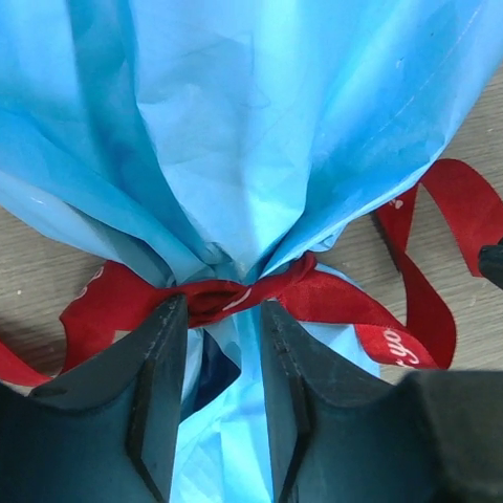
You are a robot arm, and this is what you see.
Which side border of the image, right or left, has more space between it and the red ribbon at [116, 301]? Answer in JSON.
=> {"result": "right"}
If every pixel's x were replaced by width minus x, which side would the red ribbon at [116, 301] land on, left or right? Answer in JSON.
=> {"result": "right"}
